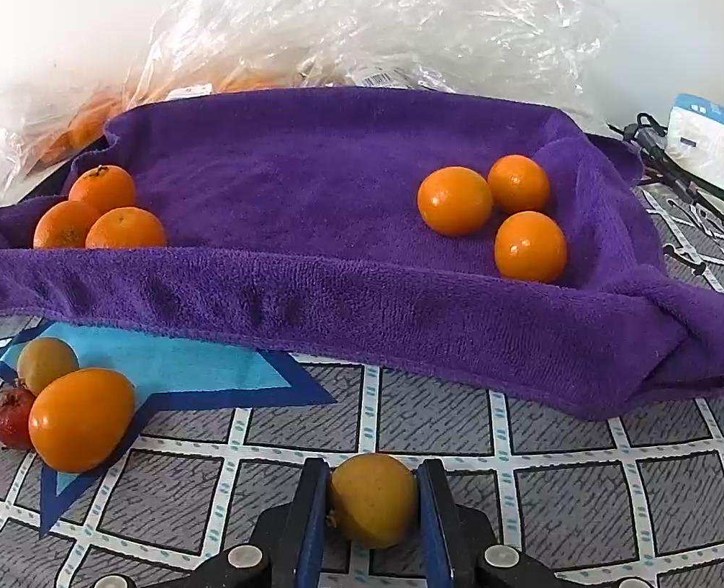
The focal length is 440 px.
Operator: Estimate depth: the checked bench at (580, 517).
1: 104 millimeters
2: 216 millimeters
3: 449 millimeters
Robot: 1
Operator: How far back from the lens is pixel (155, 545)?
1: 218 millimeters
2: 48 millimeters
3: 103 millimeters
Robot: 3
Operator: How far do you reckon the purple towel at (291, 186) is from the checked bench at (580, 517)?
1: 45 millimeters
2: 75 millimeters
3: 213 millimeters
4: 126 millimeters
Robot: 3
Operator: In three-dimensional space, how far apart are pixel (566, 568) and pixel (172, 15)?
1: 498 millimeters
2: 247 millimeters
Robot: 1
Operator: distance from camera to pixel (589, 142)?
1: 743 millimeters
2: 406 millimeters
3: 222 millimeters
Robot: 3
